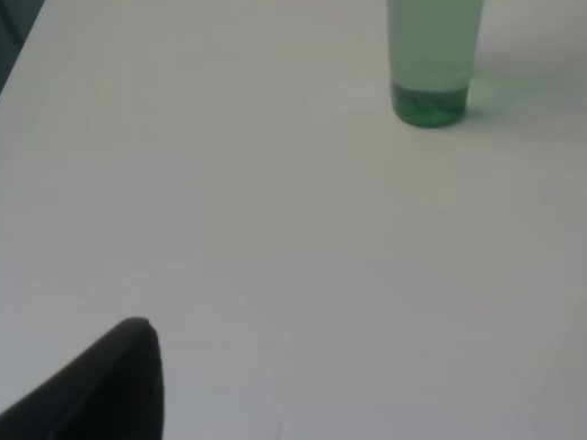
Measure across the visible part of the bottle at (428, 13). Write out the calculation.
Actual size ~ 5.6 cm
Endpoints: (387, 13), (481, 13)
Apparent size = 481 - 387 = 94 px
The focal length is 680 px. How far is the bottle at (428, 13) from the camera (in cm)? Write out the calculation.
Depth = focal length * actual size / apparent size = 680 * 5.6 / 94 = 40.5 cm
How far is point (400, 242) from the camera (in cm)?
42.3
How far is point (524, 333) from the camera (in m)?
0.375
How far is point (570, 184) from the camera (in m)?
0.450
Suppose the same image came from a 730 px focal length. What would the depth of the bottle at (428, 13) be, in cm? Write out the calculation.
Depth = focal length * actual size / apparent size = 730 * 5.6 / 94 = 43.5 cm
